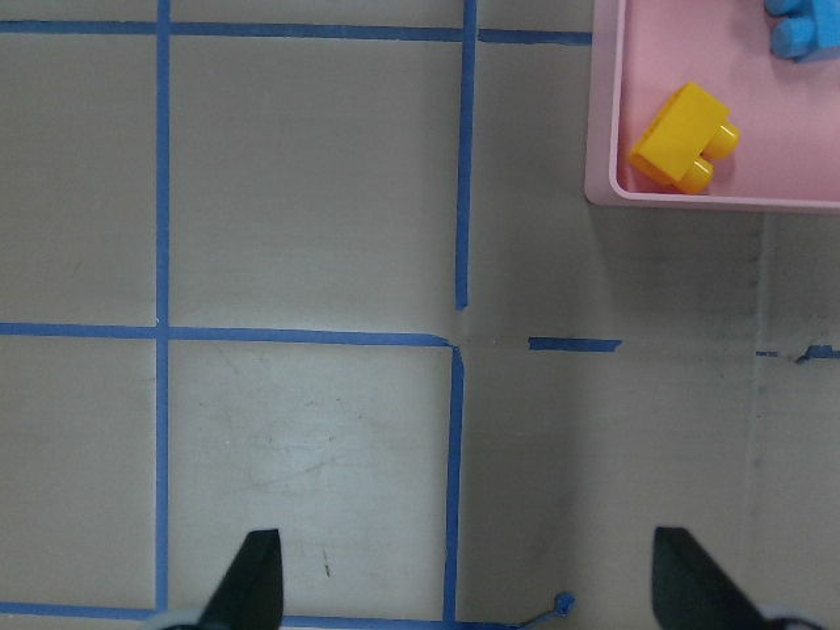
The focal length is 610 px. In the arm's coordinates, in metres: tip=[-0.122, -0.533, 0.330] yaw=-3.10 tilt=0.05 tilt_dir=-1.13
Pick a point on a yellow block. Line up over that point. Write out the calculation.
Yellow block: at (683, 138)
Spot straight below the gripper: (447, 363)
Gap right in the picture ≈ 0.173 m
Gap up in the picture ≈ 0.169 m
Picture right, in the arm's axes = (cos(yaw), sin(yaw)) = (cos(-3.10), sin(-3.10)) = (-0.999, -0.042)
Picture up, in the arm's axes = (-sin(yaw), cos(yaw)) = (0.042, -0.999)
Move = gap right · picture right + gap up · picture up = 0.173 · (-0.999, -0.042) + 0.169 · (0.042, -0.999) = (-0.166, -0.176) m
Target = tip + move = (-0.122, -0.533) + (-0.166, -0.176) = (-0.288, -0.709) m
Length of the move = √((-0.166)² + (-0.176)²) = 0.242 m
Lined up to begin with (within 0.02 m)? 0.242 ≥ 0.02, so no
